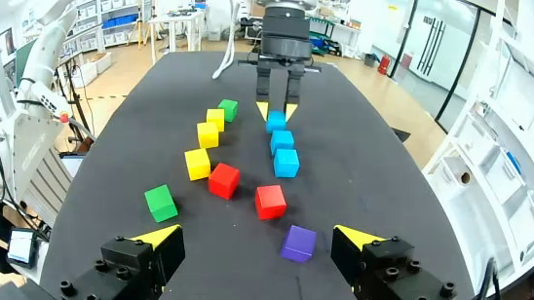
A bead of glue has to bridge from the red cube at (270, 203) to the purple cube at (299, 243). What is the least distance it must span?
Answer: 27 mm
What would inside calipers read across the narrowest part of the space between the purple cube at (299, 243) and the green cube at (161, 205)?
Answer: 126 mm
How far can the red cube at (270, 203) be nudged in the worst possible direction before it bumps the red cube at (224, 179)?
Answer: 28 mm
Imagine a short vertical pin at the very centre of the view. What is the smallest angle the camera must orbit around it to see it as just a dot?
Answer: 48°
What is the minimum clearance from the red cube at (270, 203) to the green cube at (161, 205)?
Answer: 96 mm
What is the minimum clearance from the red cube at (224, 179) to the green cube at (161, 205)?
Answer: 51 mm
